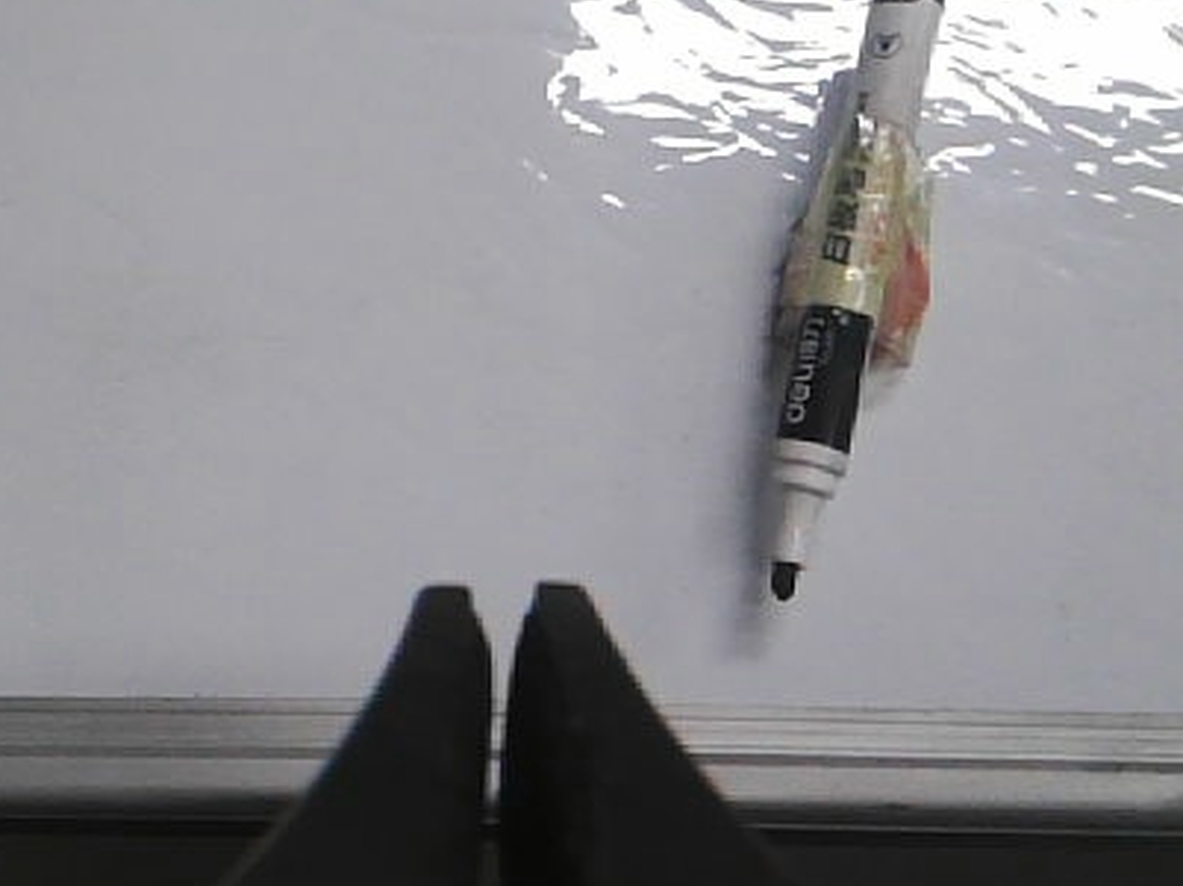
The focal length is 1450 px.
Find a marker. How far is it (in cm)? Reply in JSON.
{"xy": [846, 292], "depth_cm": 28.4}
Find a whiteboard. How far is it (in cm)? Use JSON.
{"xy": [4, 219], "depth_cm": 30.8}
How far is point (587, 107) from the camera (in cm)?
32.3
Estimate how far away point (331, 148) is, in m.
0.316
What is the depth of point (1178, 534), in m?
0.297
